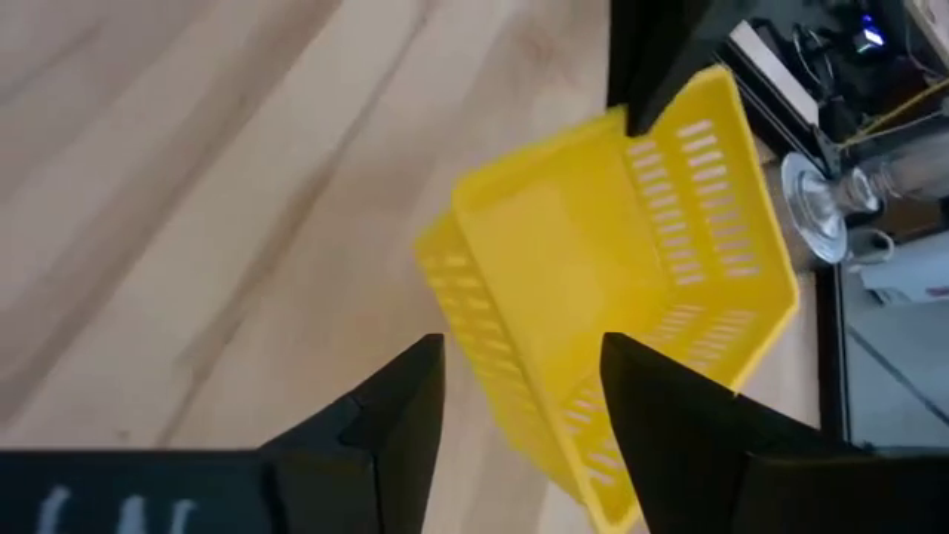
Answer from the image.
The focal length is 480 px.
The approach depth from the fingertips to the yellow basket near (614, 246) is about 132mm.
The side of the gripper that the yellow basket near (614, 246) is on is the right.
